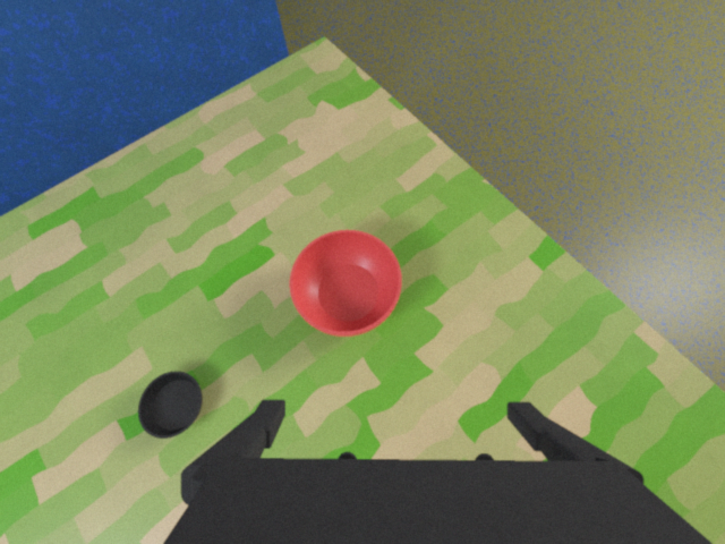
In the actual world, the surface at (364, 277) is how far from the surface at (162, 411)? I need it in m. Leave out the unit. 0.235
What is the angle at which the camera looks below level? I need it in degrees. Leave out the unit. 68
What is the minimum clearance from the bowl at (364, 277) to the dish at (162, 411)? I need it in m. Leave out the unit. 0.116
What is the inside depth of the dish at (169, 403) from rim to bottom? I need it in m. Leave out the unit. 0.013
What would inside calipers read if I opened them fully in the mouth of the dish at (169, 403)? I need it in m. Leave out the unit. 0.055
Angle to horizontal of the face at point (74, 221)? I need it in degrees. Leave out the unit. 0
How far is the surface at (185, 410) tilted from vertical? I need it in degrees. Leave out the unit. 90
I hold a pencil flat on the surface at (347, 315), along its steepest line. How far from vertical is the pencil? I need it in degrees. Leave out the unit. 87
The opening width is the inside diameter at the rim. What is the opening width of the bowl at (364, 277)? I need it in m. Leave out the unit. 0.102
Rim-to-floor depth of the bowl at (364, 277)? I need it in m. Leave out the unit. 0.036
